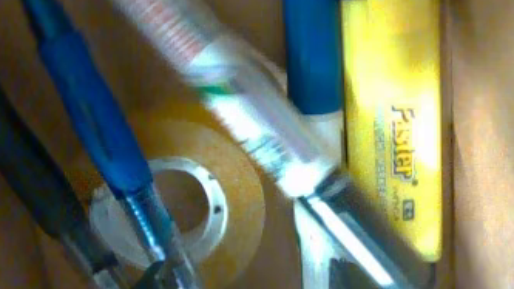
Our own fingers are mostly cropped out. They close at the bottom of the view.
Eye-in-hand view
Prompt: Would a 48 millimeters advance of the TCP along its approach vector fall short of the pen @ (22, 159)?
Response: no

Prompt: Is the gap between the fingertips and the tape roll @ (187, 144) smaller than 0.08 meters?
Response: yes

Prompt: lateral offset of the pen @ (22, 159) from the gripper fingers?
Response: 5.7 centimeters left

